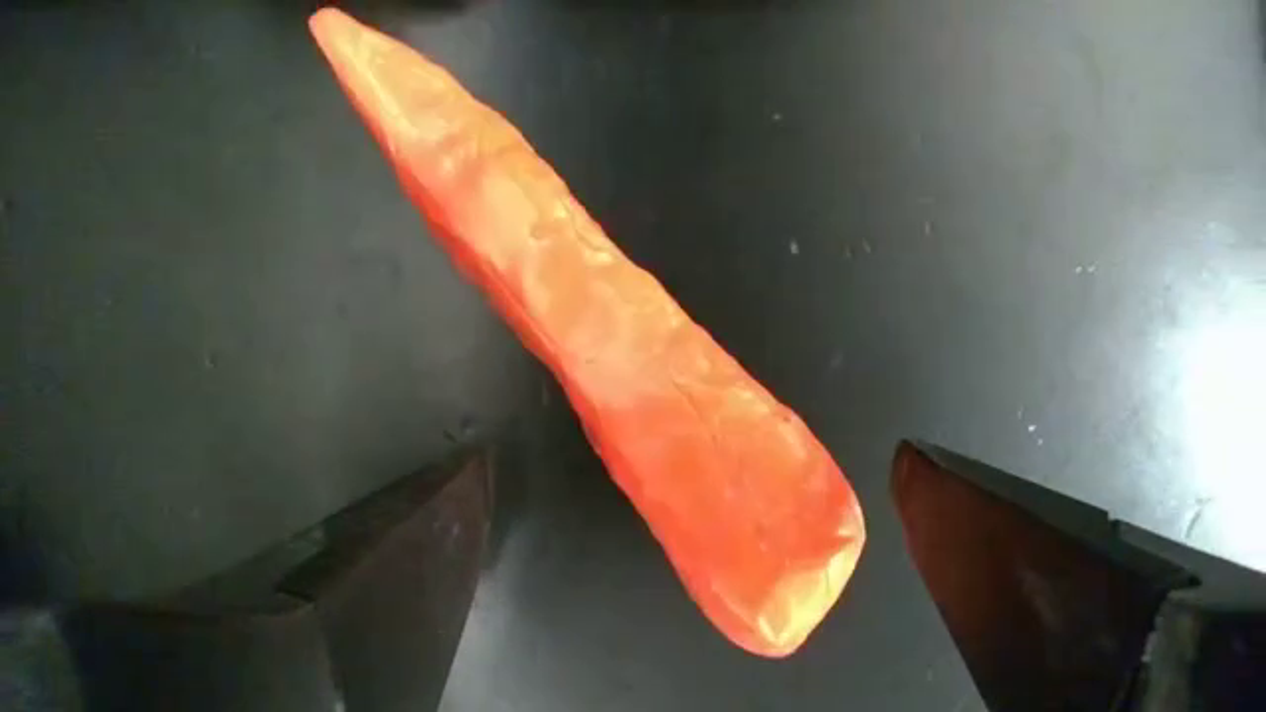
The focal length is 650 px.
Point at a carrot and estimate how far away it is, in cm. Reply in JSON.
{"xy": [592, 356], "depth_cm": 11.4}
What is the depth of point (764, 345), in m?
0.151
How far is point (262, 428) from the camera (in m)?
0.134
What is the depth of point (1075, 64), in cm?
16.5
